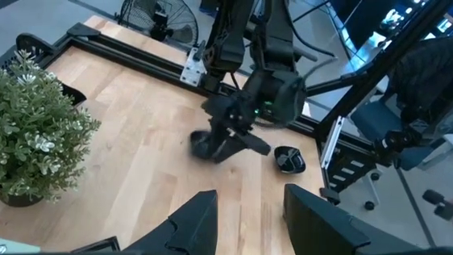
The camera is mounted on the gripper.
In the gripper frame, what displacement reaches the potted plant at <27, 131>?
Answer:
Left by 22.6 centimetres, down by 2.5 centimetres, forward by 17.4 centimetres
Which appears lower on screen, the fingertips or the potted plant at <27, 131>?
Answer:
The fingertips
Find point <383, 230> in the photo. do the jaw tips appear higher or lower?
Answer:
Higher
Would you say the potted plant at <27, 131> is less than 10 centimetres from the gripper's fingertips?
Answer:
No
